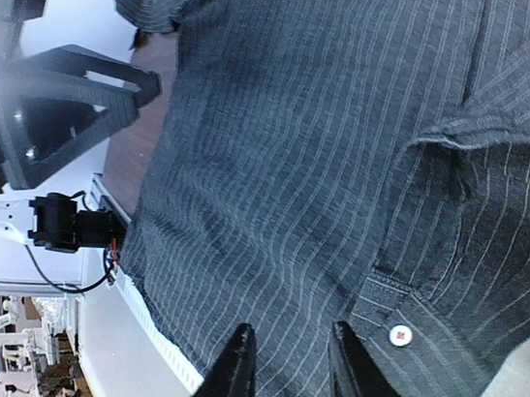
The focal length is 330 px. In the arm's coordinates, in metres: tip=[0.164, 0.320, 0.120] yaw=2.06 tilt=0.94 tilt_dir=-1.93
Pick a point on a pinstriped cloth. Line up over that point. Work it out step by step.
Pinstriped cloth: at (372, 160)
Where the gripper would land: (414, 290)
Gap right in the image ≈ -0.026 m
Gap up in the image ≈ 0.081 m
Image right, in the arm's axes = (cos(yaw), sin(yaw)) = (cos(2.06), sin(2.06)) = (-0.470, 0.883)
Image up, in the arm's axes = (-sin(yaw), cos(yaw)) = (-0.883, -0.470)
Move = gap right · image right + gap up · image up = -0.026 · (-0.470, 0.883) + 0.081 · (-0.883, -0.470) = (-0.059, -0.061) m
Target = tip + move = (0.164, 0.320) + (-0.059, -0.061) = (0.105, 0.259) m
Distance to move = √((-0.059)² + (-0.061)²) = 0.085 m
Lined up before the move (within 0.02 m)? 0.085 ≥ 0.02, so no
